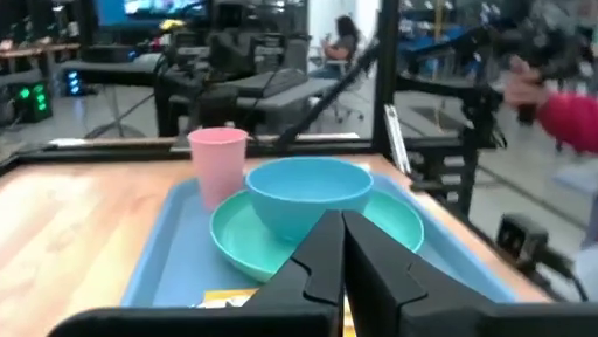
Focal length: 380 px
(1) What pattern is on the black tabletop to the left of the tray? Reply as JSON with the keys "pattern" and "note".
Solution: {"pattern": null, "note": "The tabletop isn't black; it is a light wood colour with a wood-grain look."}
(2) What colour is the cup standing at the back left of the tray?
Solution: The cup is pink.
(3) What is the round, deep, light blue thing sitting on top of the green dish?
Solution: A bowl
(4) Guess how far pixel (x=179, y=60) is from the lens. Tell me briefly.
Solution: Estimated at 598 millimeters.
